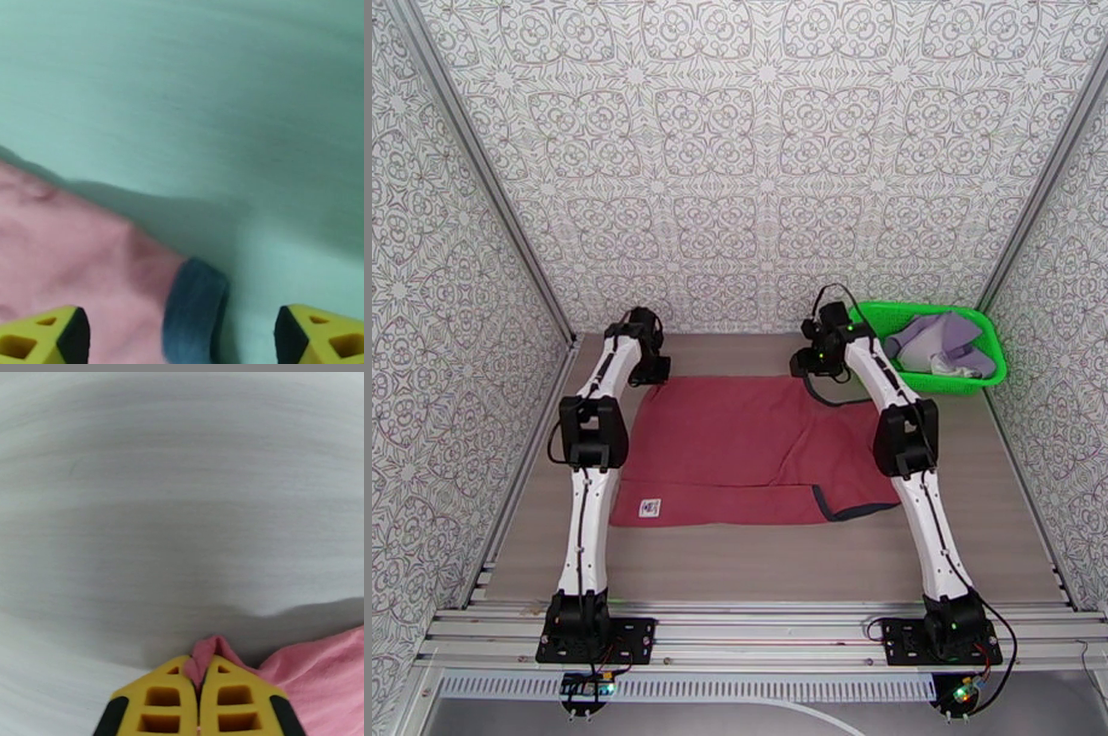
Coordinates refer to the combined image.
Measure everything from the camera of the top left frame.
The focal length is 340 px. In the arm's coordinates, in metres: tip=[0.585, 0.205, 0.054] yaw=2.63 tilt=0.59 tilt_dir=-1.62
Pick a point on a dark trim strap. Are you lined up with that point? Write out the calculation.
Dark trim strap: pixel (194, 306)
Spot straight below the gripper: (218, 290)
Gap right in the picture ≈ -0.009 m
Gap up in the picture ≈ -0.008 m
Picture right, in the arm's axes = (cos(yaw), sin(yaw)) = (cos(2.63), sin(2.63)) = (-0.872, 0.490)
Picture up, in the arm's axes = (-sin(yaw), cos(yaw)) = (-0.490, -0.872)
Move = gap right * picture right + gap up * picture up = -0.009 * (-0.872, 0.490) + (-0.008) * (-0.490, -0.872) = (0.012, 0.003) m
New position = tip + move = (0.585, 0.205) + (0.012, 0.003) = (0.597, 0.208) m
Distance to move = sqrt(0.012^2 + 0.003^2) = 0.012 m
Lined up (within 0.02 m)? 0.012 < 0.02, so yes
